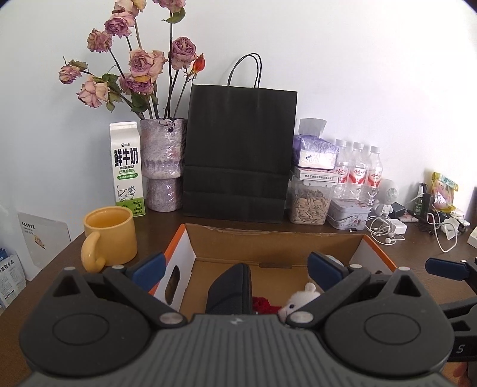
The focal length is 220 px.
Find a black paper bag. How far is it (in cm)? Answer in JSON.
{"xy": [238, 155], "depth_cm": 52.0}
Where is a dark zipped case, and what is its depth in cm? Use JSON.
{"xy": [229, 285], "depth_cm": 24.9}
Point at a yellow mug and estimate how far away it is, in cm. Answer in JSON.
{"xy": [109, 238], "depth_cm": 31.3}
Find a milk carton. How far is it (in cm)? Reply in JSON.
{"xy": [127, 169], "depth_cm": 47.7}
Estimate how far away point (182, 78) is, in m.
0.543
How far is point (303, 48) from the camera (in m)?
0.515
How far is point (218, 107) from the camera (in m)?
0.493
